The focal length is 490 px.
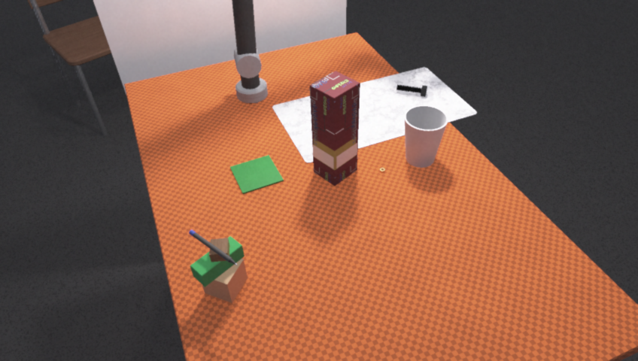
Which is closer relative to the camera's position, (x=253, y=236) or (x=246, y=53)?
(x=253, y=236)

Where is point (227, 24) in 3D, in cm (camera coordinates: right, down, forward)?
(-27.5, -47.0, 147.0)

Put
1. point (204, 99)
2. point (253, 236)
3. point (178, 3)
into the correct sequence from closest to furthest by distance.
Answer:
1. point (253, 236)
2. point (204, 99)
3. point (178, 3)

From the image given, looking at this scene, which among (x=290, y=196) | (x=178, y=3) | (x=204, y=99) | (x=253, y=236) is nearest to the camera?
(x=253, y=236)

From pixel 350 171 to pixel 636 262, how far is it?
5.157 feet

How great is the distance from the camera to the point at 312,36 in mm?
1608

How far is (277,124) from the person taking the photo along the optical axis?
3.932 ft

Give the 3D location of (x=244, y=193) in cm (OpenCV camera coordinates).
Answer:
(-15.7, 2.8, 102.4)

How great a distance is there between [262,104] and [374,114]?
0.954 ft

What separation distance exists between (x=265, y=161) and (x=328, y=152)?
177mm

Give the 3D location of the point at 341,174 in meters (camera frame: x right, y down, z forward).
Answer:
(0.048, -0.012, 1.032)

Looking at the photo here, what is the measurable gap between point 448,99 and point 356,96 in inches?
16.34

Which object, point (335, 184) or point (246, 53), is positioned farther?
point (246, 53)

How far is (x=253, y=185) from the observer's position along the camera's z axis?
1.037 metres

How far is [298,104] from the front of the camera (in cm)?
125.3

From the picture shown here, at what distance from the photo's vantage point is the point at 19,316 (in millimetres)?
1873

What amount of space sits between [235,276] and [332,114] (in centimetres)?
34.0

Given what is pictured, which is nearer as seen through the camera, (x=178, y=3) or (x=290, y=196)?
(x=290, y=196)

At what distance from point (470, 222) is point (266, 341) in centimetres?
45.0

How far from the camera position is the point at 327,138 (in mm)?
963

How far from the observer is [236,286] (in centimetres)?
83.3

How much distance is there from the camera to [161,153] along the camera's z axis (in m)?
1.130

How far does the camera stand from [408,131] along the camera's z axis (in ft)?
3.339
